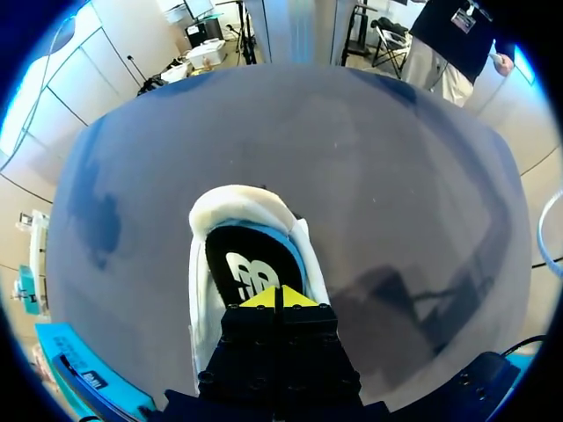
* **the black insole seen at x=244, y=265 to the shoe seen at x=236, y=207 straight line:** 0.036 m
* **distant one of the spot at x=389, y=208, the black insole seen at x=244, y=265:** The spot at x=389, y=208
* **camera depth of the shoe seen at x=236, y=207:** 0.082 m
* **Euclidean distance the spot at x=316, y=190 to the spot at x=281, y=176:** 0.043 m
